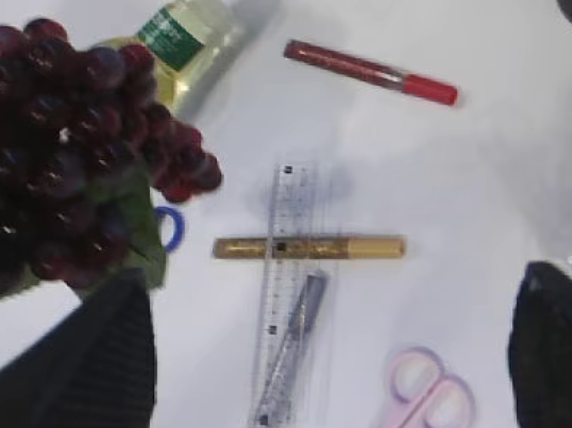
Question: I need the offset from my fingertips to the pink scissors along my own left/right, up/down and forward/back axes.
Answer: Right by 47 mm, down by 235 mm, forward by 192 mm.

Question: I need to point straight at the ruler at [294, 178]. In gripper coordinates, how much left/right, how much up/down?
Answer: Left by 16 mm, down by 148 mm.

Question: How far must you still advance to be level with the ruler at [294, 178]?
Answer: Around 320 mm.

